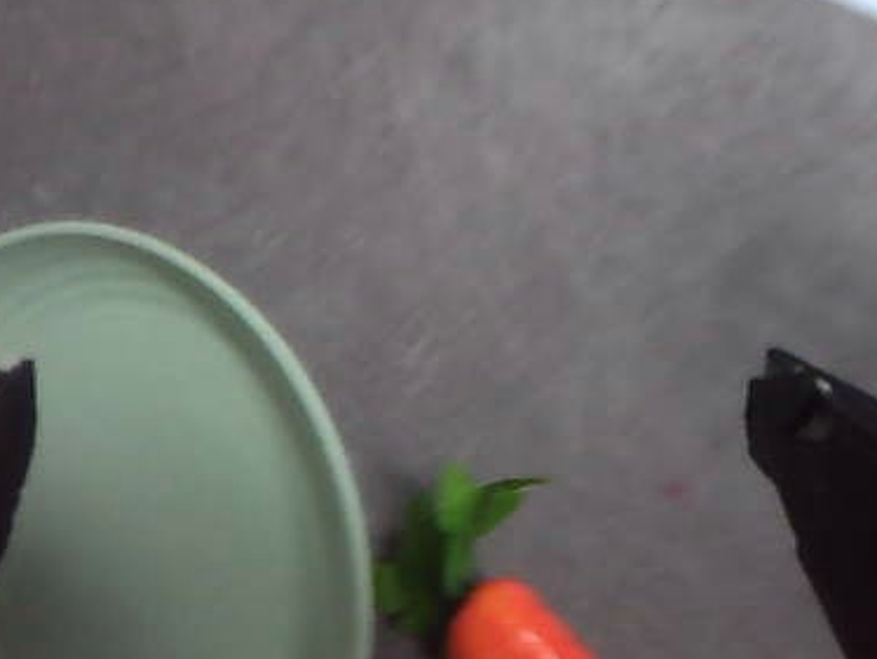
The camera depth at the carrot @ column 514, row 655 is thirty-eight centimetres.
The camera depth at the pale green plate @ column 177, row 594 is thirty-four centimetres.
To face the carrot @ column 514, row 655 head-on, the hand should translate four centimetres to the right and twenty-two centimetres down.
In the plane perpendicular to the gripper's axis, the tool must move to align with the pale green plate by seven centimetres to the left and seventeen centimetres down.
